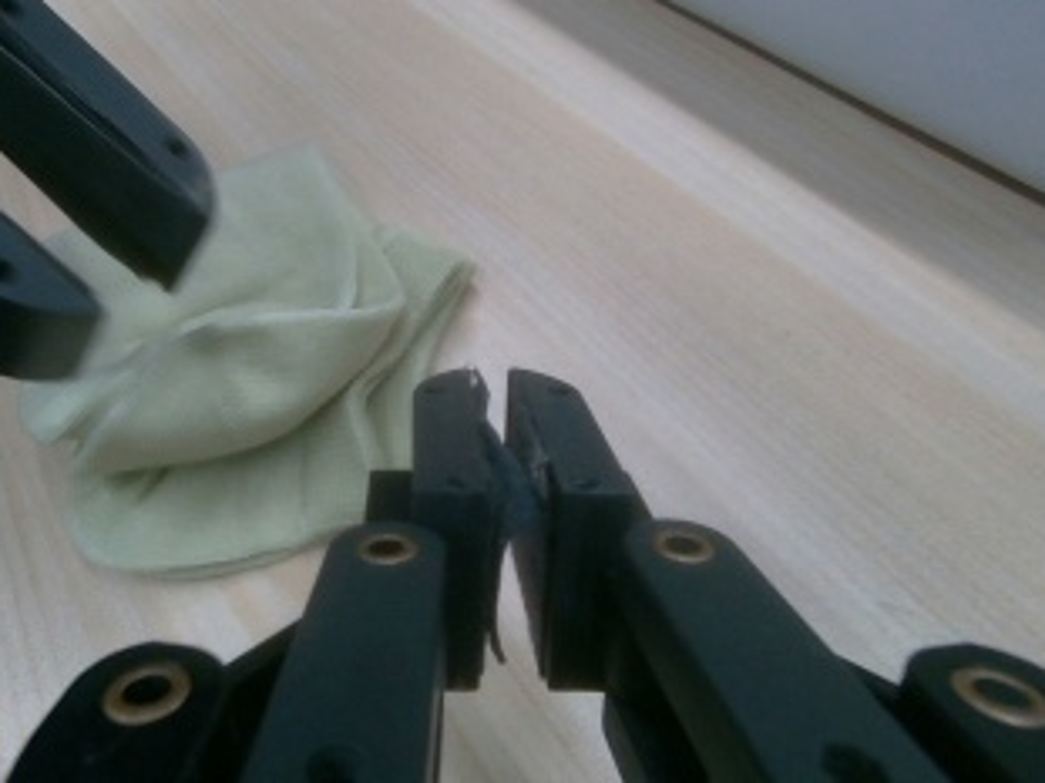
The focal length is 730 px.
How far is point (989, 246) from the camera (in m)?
0.162
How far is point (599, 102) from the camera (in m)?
0.208
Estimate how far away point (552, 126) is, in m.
0.206
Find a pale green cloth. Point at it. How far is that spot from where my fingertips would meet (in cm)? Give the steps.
Where the fingertips would meet: pixel (479, 422), depth ~ 11.2 cm
Pale green cloth: pixel (226, 418), depth ~ 15.1 cm
Ahead = object depth - fingertip depth = 15.1 - 11.2 = 3.9 cm
Right of the fingertips ~ -4.9 cm
Down from the fingertips ~ 0.2 cm
Total distance = sqrt(ahead**2 + right**2 + down**2) = sqrt(3.9**2 + (-4.9)**2 + 0.2**2) = 6.3 cm
